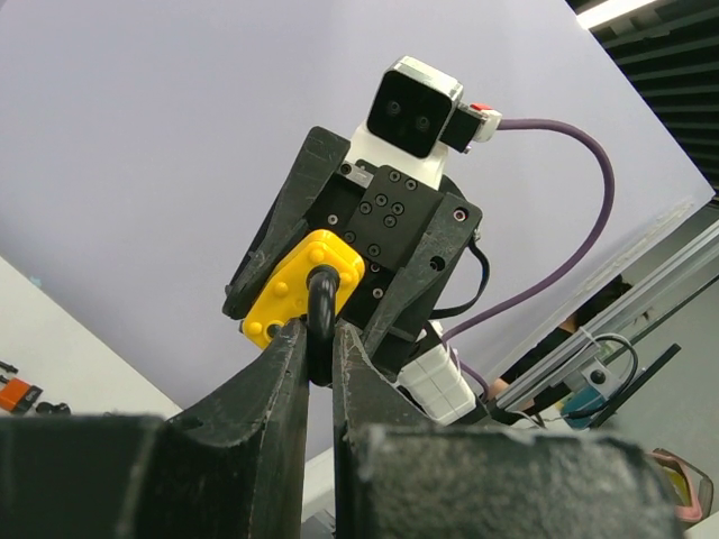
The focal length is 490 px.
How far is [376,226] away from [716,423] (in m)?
2.972

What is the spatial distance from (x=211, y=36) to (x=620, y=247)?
2.466 feet

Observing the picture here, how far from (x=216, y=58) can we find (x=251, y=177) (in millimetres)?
191

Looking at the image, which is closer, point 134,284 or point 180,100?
point 180,100

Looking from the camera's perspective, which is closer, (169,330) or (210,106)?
(210,106)

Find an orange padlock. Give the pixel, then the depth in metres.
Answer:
[14,394], 0.617 metres

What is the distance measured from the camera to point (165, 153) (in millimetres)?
795

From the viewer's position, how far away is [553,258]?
2.812 feet

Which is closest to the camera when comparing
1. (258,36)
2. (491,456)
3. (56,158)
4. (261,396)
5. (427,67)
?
(491,456)

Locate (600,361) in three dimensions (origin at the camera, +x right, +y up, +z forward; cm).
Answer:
(38.5, -14.7, 79.0)

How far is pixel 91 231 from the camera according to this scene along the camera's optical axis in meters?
0.831

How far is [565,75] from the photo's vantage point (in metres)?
0.758

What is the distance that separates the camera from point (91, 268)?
2.786ft

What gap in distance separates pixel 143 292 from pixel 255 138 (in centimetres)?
34.4

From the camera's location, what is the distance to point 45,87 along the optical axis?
2.528 ft

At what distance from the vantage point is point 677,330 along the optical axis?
3.073 metres

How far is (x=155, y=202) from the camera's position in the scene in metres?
0.816

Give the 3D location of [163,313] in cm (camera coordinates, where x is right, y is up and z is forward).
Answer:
(-35.7, -8.1, 86.8)
